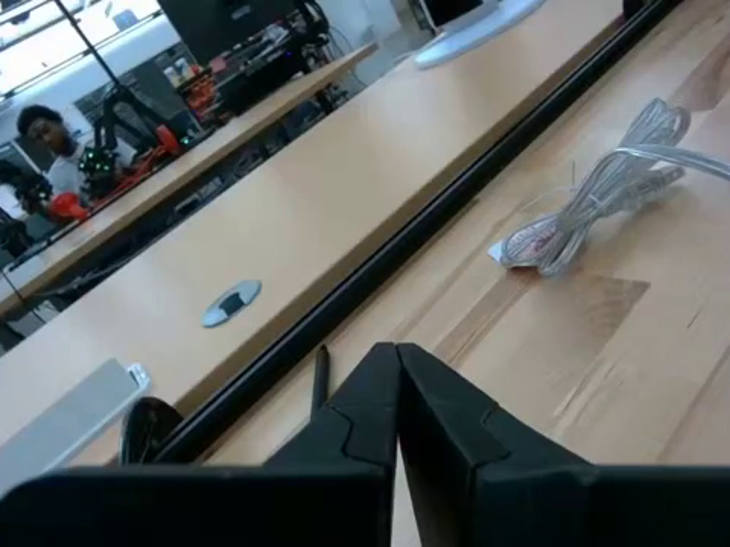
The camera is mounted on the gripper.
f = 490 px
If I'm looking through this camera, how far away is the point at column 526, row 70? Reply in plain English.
The estimated depth of the point at column 526, row 70 from the camera is 66.5 centimeters.

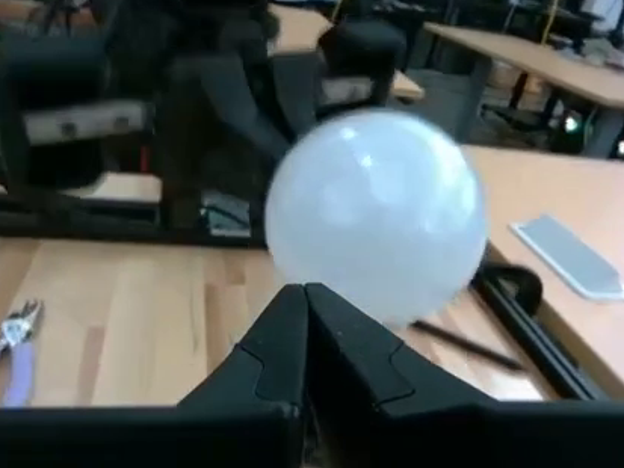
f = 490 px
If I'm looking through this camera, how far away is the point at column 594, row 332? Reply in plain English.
The estimated depth of the point at column 594, row 332 from the camera is 58.3 centimeters.

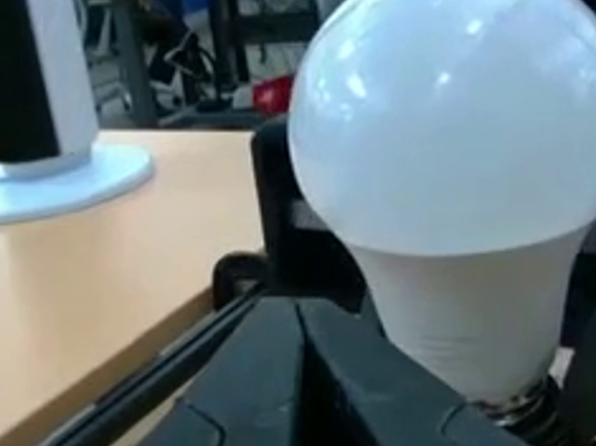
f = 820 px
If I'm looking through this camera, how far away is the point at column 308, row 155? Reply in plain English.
The estimated depth of the point at column 308, row 155 from the camera is 13.7 centimeters.

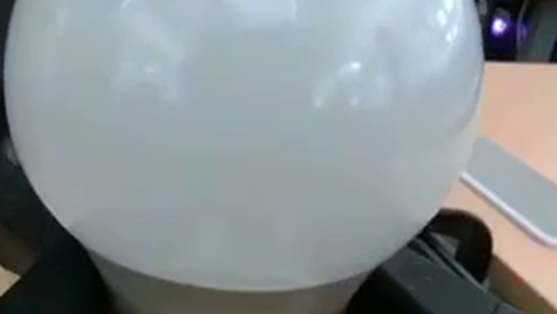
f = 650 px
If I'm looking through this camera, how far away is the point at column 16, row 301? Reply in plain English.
The estimated depth of the point at column 16, row 301 from the camera is 7.2 centimeters.

